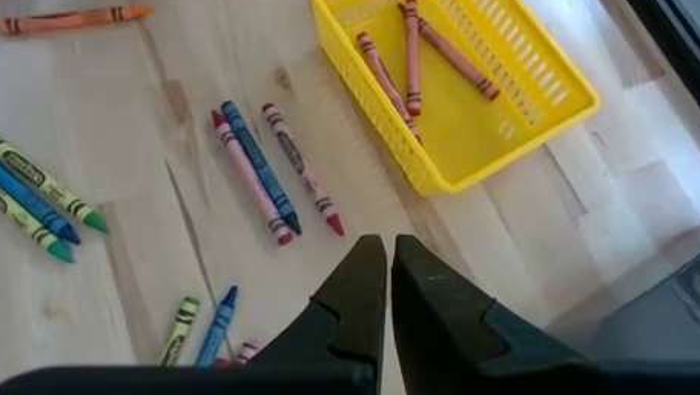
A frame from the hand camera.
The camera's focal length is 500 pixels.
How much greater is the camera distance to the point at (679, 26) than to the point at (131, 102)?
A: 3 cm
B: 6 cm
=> B
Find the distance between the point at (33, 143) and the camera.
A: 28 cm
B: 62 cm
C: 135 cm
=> A
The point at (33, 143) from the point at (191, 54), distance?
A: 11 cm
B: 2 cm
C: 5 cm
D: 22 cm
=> A
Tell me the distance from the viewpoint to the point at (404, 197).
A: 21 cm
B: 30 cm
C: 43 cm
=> B
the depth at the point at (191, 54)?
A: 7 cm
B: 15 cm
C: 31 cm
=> C
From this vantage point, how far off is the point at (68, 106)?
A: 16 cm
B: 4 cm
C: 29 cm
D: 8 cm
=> C
